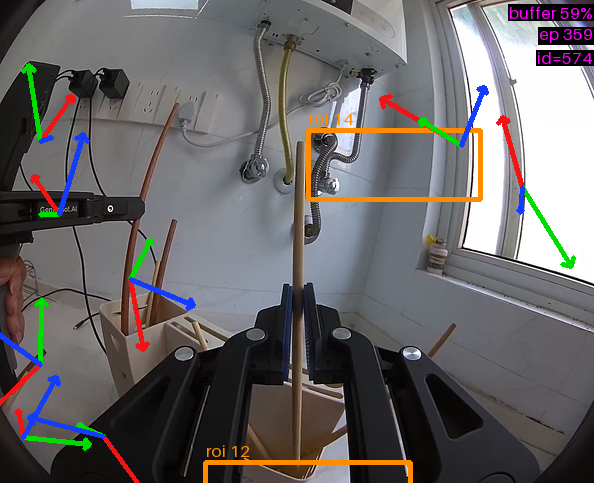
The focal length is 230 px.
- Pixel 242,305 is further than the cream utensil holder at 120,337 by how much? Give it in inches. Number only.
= 14
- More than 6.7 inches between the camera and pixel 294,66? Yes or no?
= yes
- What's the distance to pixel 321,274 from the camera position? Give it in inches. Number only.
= 21
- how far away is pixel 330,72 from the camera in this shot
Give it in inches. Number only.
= 18
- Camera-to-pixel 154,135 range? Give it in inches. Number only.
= 14
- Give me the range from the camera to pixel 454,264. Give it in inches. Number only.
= 17
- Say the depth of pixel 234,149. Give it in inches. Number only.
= 16
